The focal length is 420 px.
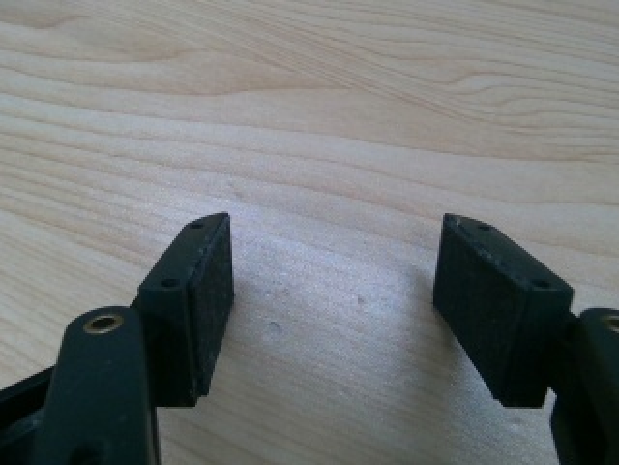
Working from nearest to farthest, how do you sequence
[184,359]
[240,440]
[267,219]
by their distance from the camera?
[184,359] → [240,440] → [267,219]

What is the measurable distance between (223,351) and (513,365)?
0.217 ft

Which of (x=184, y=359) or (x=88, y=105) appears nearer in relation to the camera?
(x=184, y=359)

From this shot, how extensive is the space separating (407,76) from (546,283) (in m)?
0.10

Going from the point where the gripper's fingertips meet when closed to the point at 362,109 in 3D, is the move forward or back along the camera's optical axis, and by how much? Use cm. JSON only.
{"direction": "forward", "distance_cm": 3.2}

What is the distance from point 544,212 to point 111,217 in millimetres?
129

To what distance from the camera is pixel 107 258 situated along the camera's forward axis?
0.12m

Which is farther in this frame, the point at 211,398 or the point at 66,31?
the point at 66,31

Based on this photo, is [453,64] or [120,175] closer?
[120,175]

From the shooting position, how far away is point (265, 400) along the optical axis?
0.10 metres

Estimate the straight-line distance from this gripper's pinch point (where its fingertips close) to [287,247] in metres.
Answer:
0.01

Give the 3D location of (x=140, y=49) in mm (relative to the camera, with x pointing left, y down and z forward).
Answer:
(64, -69, 156)

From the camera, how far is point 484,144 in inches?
5.46

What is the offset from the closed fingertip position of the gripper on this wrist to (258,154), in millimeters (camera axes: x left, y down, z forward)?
(23, -32, 22)

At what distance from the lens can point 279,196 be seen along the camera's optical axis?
0.13m

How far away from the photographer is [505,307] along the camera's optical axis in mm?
72

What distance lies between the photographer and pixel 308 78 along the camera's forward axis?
15.1cm

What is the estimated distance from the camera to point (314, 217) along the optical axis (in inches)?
4.89

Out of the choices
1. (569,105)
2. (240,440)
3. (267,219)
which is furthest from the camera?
(569,105)

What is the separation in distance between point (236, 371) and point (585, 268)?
0.10 meters

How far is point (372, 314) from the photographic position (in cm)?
11.1

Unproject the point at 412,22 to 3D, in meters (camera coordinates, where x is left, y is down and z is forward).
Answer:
(-0.041, -0.083, 0.167)

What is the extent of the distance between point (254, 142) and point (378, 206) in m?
0.04

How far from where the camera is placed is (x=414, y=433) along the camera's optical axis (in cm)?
9.8

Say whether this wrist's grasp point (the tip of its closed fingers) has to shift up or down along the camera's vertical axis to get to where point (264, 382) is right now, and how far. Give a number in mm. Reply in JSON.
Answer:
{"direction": "down", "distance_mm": 30}

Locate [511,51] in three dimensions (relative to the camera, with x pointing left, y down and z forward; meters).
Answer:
(-0.076, -0.069, 0.160)
